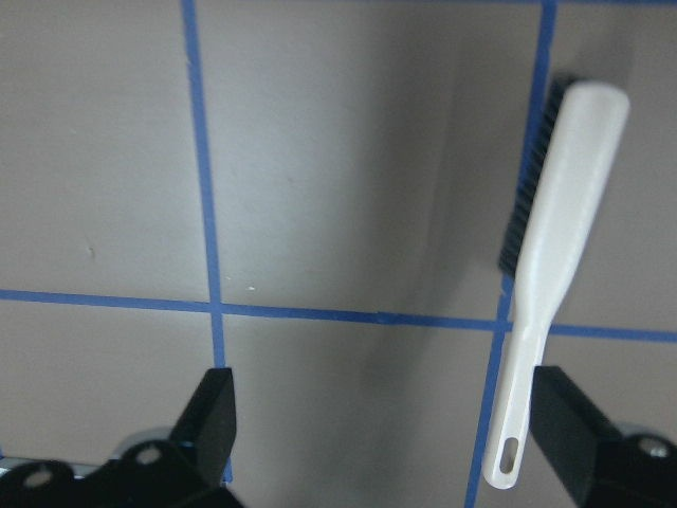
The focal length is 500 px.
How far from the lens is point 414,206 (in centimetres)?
37.8

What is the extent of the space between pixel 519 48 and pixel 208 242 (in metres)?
0.27

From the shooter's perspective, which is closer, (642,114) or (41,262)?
(642,114)

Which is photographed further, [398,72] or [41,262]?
[41,262]

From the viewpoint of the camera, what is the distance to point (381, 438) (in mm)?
461

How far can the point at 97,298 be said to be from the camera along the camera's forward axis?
42.8cm

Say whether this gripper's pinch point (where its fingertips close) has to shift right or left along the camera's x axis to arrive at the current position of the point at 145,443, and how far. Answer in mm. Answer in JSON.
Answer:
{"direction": "left", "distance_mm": 52}

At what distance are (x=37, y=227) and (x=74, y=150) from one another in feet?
0.25

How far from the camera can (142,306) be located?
0.43 m

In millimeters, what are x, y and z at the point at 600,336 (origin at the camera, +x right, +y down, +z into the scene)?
(208, 68, 405)

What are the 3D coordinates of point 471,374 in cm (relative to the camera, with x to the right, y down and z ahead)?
(10.7, 10.5, 42.9)

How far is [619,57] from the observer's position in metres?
0.33

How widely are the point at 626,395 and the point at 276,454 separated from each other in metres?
0.32

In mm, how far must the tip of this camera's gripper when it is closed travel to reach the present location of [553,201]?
209

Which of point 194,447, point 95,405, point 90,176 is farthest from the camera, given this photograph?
point 95,405

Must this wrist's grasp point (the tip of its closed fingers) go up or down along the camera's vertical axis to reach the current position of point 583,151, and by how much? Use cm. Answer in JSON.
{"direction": "up", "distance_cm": 10.0}

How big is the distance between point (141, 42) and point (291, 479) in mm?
407

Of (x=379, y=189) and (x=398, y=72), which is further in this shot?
(x=379, y=189)

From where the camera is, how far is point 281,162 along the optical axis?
1.223 feet

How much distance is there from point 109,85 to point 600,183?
0.34 metres

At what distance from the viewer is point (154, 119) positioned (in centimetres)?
36.7

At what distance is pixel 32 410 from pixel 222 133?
1.120 feet

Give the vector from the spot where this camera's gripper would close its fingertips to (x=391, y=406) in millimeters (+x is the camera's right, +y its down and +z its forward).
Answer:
(29, 101, 288)

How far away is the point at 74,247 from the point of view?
16.17 inches

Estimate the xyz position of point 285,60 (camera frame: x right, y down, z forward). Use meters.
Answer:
(-0.043, -0.134, 0.346)

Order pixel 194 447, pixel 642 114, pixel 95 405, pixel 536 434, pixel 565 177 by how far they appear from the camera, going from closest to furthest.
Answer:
pixel 194 447 → pixel 536 434 → pixel 565 177 → pixel 642 114 → pixel 95 405

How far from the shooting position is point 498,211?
1.230ft
